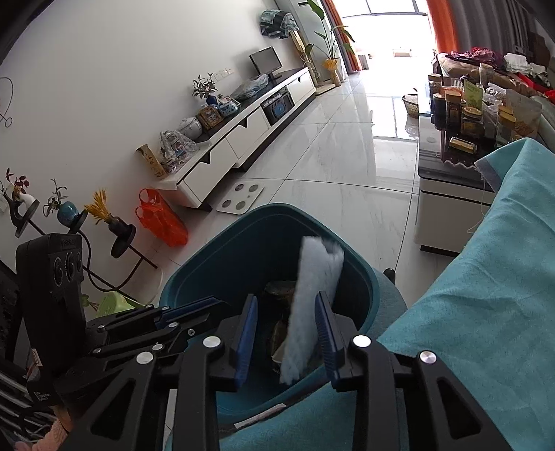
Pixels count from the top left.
- What's the distance to the point at x=159, y=228 from the camera position?
- Somewhere near 4.4 feet.
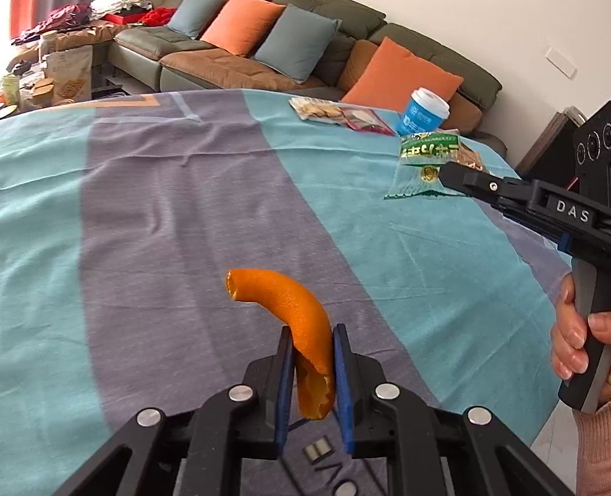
- What's the distance to the point at x=488, y=83 from the camera position?
- Somewhere near 3.8 feet.
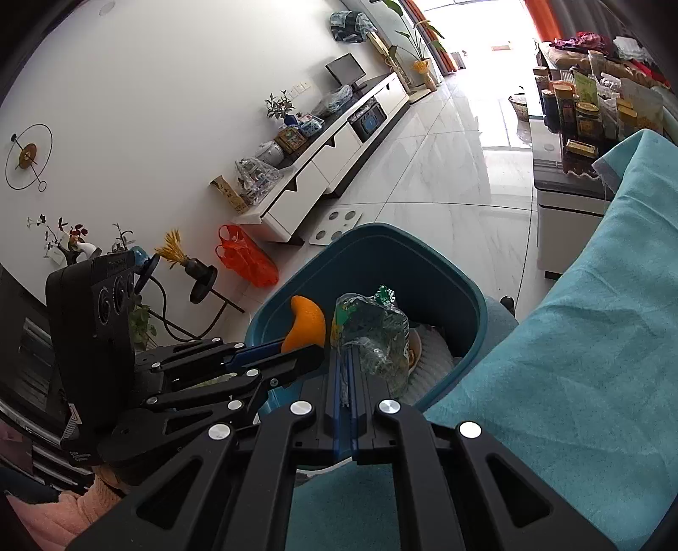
- What's the distance to the point at x=136, y=286 from the camera position?
- Somewhere near 3.4 feet.
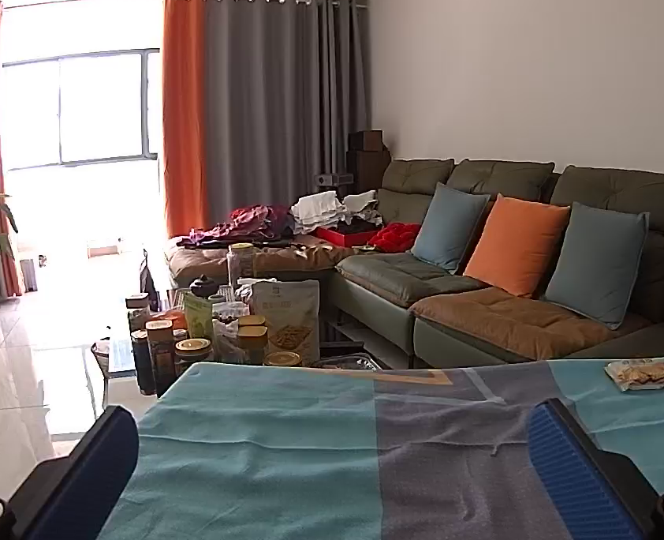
- What's the distance to the point at x=69, y=166 from the camera position?
- Somewhere near 11.8 feet.
